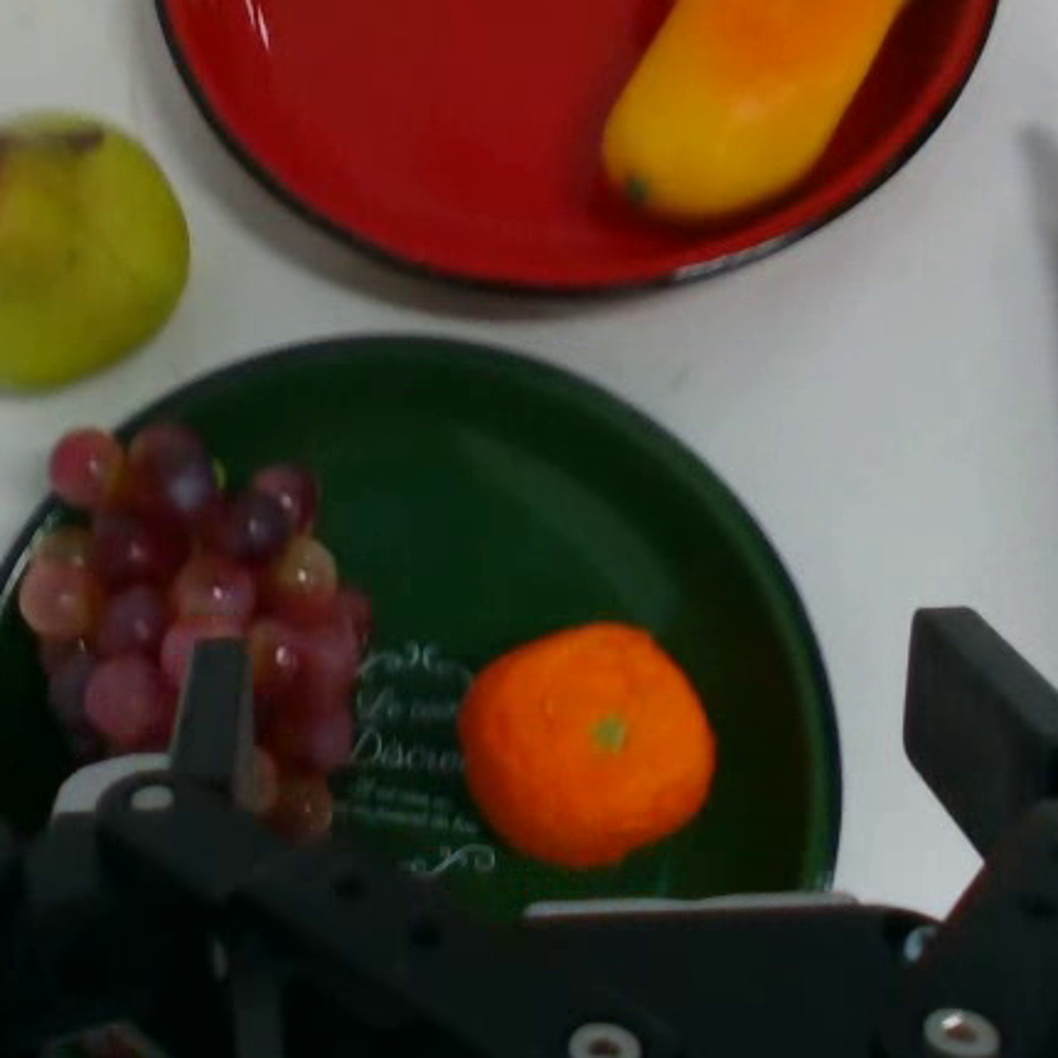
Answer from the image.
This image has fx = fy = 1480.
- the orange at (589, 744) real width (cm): 6
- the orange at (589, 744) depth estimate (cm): 35
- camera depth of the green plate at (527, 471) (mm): 409
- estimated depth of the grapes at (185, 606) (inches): 14
